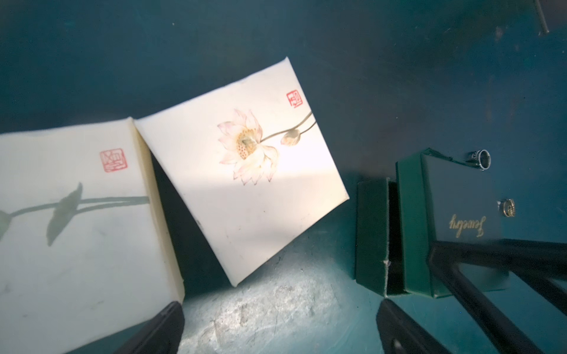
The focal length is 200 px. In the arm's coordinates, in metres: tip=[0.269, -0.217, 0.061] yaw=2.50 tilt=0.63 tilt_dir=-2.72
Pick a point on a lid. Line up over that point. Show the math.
Lid: pixel (454, 196)
Spot straight below the gripper: (257, 268)
Error right in the picture: about 0.123 m
Error up in the picture: about 0.048 m
Picture right, in the arm's axes = (cos(yaw), sin(yaw)) = (cos(2.50), sin(2.50)) = (-0.801, 0.598)
Picture up, in the arm's axes = (-sin(yaw), cos(yaw)) = (-0.598, -0.801)
Move = error right * picture right + error up * picture up = 0.123 * (-0.801, 0.598) + 0.048 * (-0.598, -0.801) = (-0.127, 0.035) m
New position = tip + move = (0.269, -0.217) + (-0.127, 0.035) = (0.142, -0.182) m
Distance to move = sqrt((-0.127)^2 + 0.035^2) = 0.132 m
Lined up before moving (within 0.02 m)? 0.132 >= 0.02, so no
